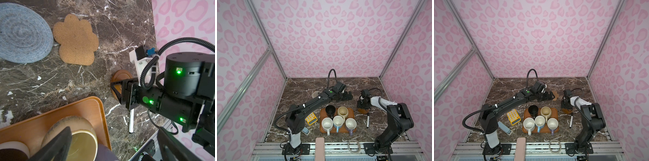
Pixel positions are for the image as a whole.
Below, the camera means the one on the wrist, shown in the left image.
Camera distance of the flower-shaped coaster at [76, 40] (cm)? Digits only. 24.1
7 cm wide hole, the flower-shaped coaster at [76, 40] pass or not no
